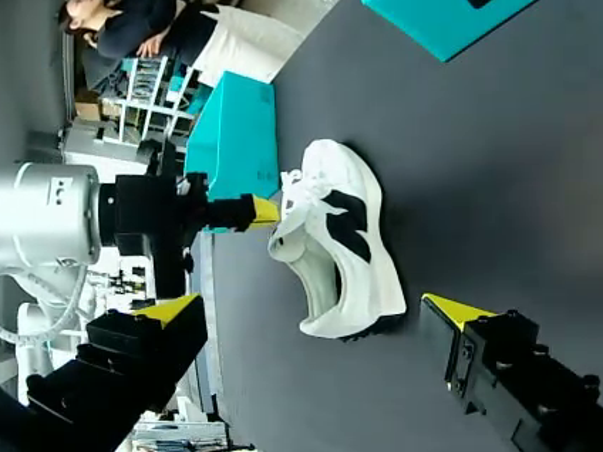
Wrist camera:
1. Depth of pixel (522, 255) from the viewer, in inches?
Approximately 8.9 in.
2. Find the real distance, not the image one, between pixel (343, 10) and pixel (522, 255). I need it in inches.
Approximately 21.5 in.
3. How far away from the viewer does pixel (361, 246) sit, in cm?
Approximately 34.9 cm.
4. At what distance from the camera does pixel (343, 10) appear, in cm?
Approximately 48.4 cm.
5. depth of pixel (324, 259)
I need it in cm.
Approximately 38.6 cm.
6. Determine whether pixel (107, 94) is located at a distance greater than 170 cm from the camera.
Yes.
